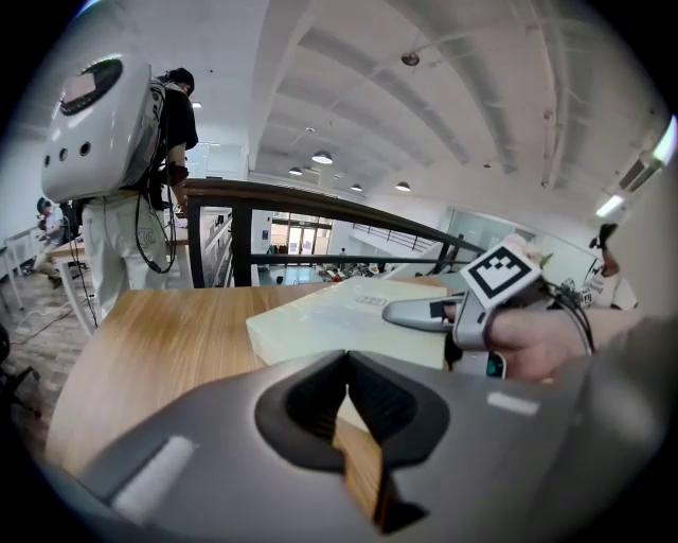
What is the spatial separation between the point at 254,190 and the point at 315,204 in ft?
0.649

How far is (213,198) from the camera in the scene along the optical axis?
0.348m

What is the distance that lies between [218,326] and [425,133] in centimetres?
546.0

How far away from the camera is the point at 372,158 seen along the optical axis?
16.783ft

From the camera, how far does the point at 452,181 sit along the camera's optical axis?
4.391 m

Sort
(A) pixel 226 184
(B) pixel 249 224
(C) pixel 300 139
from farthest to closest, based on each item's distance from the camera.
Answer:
(C) pixel 300 139 → (B) pixel 249 224 → (A) pixel 226 184

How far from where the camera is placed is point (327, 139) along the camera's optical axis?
415.3 centimetres

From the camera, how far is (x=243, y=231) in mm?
445

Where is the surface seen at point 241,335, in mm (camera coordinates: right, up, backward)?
(-173, -109, -238)

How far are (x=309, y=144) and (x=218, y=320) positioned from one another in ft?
19.936

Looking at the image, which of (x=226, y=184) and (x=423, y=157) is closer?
(x=226, y=184)

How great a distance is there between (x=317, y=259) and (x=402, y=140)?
5.361 metres

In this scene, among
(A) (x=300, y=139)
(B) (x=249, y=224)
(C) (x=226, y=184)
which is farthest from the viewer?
(A) (x=300, y=139)

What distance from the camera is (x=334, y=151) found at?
4793 mm

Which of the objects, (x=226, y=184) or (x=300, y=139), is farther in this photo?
(x=300, y=139)

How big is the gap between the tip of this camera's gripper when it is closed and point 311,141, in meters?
6.008

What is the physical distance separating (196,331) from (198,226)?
330 mm

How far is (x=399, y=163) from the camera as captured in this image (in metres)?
5.161

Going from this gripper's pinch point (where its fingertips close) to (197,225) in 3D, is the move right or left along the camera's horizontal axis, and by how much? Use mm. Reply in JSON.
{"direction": "left", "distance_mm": 431}

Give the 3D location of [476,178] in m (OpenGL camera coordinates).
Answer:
(4.336, 3.022, -3.806)

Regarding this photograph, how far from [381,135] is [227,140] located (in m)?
4.259

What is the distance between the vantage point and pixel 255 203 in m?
0.417

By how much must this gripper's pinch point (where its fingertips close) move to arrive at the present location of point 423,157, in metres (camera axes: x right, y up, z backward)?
(2.766, 3.964, -4.297)

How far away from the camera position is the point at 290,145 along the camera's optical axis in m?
4.450

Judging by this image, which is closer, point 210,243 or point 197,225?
point 197,225

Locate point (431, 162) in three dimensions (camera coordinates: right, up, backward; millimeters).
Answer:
(3188, 3884, -4575)
